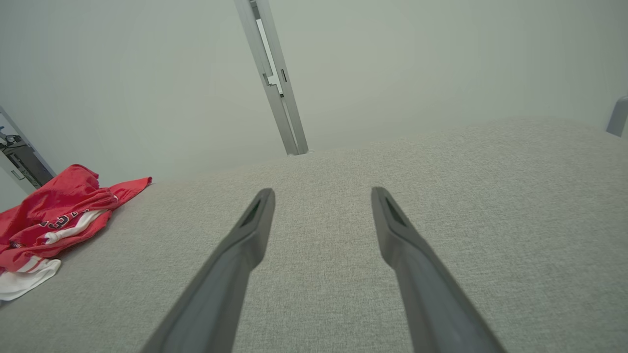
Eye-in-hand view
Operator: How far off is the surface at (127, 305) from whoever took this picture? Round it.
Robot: 0.26 m
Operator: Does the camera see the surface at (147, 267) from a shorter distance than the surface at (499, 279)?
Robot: no
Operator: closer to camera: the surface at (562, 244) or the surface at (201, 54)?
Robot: the surface at (562, 244)
